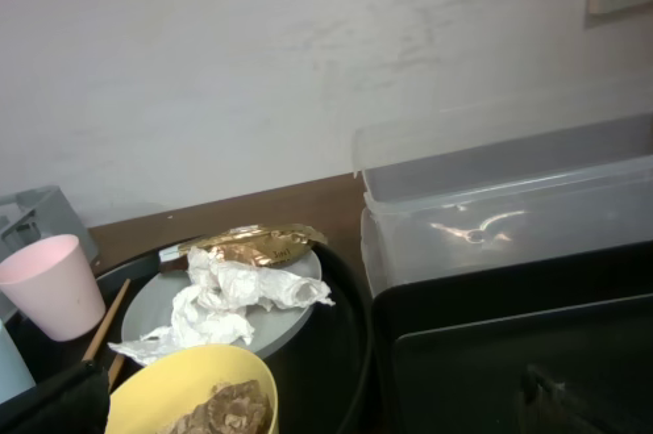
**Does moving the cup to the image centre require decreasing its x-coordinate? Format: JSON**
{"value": "no"}

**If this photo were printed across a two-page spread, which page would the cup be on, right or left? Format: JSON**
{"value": "left"}

